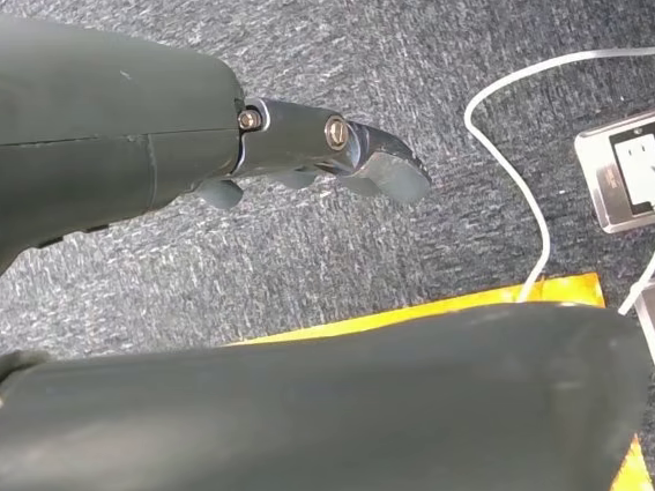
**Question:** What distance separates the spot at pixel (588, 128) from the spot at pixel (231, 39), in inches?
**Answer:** approximately 18 in

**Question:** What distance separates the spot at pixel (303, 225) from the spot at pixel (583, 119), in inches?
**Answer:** approximately 14 in

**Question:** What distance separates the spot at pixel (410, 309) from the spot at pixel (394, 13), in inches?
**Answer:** approximately 14 in

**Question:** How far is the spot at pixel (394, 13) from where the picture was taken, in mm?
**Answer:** approximately 617 mm

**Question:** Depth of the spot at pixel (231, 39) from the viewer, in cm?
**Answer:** approximately 68 cm

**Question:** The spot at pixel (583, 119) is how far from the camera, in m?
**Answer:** approximately 0.57 m

